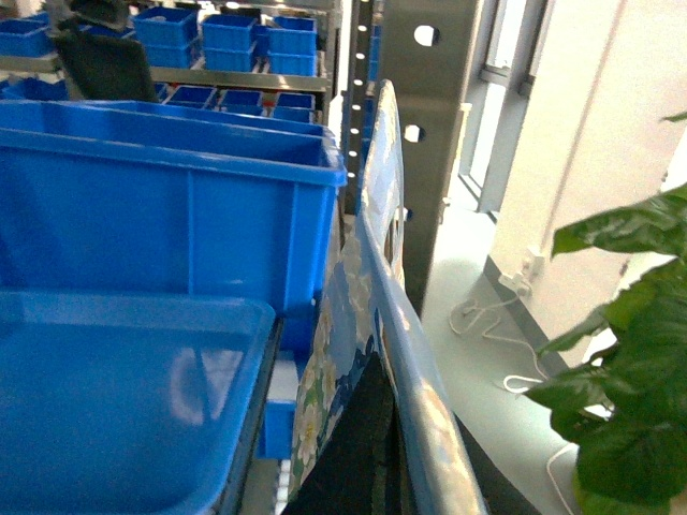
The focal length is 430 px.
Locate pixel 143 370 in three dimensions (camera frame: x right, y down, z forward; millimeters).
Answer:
(-182, 94, 372)

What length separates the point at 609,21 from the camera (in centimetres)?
140.1

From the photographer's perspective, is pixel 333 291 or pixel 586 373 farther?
pixel 586 373

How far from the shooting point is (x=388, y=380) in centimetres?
8.2

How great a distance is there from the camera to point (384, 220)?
4.96 inches

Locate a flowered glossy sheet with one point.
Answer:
[376, 323]

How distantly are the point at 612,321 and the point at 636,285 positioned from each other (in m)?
0.086

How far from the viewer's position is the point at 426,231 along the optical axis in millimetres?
281

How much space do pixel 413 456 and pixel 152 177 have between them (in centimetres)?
39.9

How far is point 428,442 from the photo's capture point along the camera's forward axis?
0.070 meters

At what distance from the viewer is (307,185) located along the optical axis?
0.416 metres

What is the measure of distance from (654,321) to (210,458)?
85.1 centimetres

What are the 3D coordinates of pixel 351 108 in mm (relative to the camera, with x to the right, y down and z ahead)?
(0, -310, 860)

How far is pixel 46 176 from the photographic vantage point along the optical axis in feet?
1.297

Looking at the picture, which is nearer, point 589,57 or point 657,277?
point 657,277

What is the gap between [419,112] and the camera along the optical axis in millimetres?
234

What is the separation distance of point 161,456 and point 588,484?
0.976 meters

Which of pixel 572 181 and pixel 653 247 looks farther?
pixel 572 181
